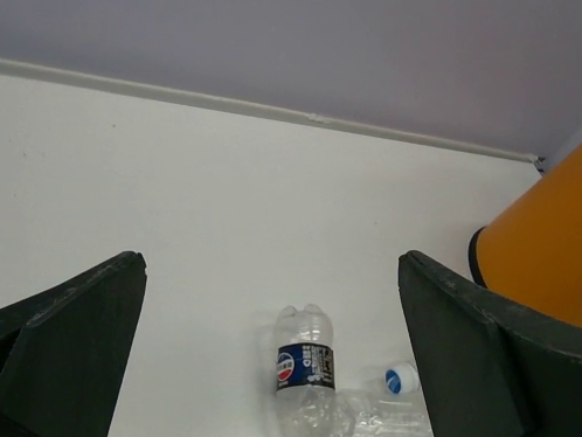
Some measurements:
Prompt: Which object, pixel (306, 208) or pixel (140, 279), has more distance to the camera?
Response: pixel (306, 208)

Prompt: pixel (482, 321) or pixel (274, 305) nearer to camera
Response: pixel (482, 321)

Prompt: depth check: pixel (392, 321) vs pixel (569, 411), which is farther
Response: pixel (392, 321)

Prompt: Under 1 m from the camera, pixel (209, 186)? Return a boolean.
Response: true

